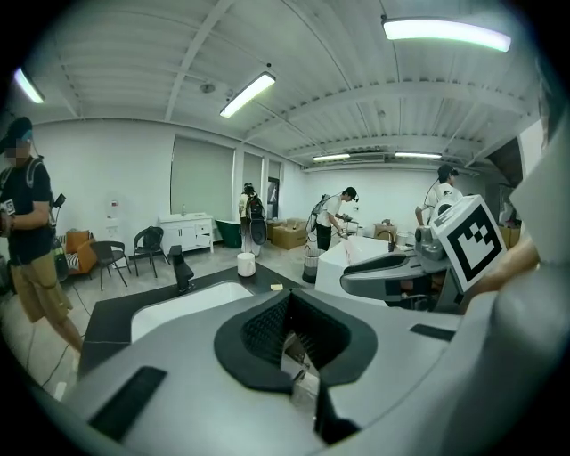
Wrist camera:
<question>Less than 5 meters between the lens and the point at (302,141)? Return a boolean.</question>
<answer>True</answer>
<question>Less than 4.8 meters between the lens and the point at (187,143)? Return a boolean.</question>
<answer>True</answer>
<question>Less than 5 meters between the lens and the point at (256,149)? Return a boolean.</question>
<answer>True</answer>
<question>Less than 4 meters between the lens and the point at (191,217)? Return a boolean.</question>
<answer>True</answer>
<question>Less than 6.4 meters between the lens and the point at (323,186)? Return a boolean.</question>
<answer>True</answer>
